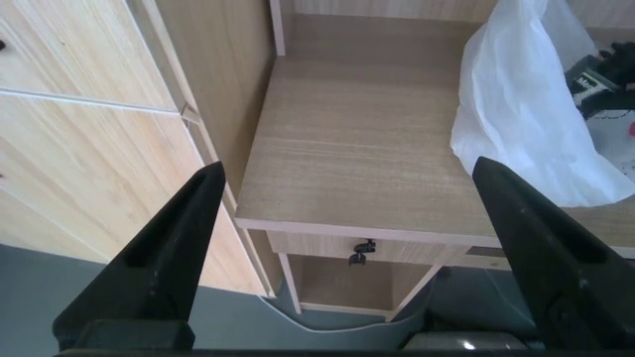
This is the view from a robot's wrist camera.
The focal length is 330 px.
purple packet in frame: Nope
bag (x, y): (525, 118)
